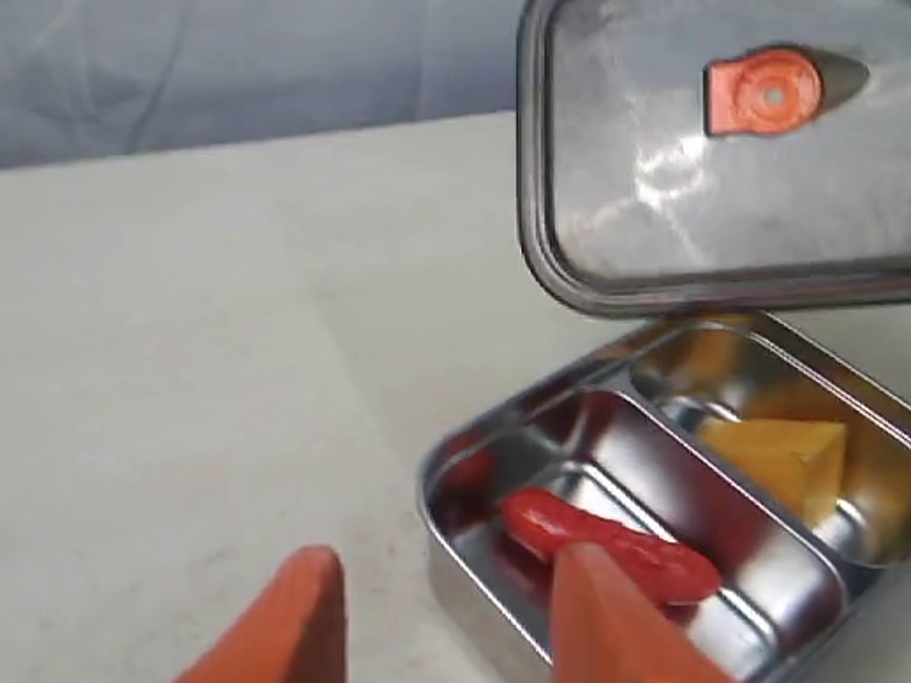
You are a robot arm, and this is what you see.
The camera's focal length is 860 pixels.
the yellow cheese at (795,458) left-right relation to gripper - right
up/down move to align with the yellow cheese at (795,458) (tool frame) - down 0.097 meters
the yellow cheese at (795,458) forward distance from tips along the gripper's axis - 0.254 meters
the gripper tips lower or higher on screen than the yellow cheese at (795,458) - lower
